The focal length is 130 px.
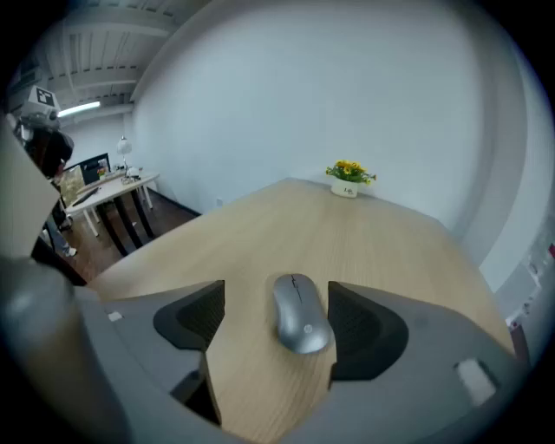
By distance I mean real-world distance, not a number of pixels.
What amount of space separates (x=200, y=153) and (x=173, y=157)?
0.79 m

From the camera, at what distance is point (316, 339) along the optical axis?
0.09m

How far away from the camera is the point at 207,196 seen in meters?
1.37

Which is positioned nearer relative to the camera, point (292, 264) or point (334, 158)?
point (292, 264)

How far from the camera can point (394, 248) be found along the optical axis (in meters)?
0.27

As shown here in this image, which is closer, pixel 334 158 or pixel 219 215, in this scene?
pixel 219 215

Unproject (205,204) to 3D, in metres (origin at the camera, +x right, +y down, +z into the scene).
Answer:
(-0.862, -0.187, 1.444)

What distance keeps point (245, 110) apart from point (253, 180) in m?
0.54

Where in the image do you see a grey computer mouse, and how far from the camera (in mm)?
(300,314), 122 mm

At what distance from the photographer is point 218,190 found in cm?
124.5

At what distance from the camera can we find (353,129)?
56.0 cm

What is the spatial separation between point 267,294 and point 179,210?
2.46 metres

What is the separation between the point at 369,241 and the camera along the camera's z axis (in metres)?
0.29

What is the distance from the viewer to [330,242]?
0.926ft

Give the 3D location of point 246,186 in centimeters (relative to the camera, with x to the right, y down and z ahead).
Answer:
(-26.1, -28.1, 105.2)

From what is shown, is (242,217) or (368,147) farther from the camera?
(368,147)

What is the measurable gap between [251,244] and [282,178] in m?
0.71

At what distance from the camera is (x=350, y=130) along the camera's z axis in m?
0.57
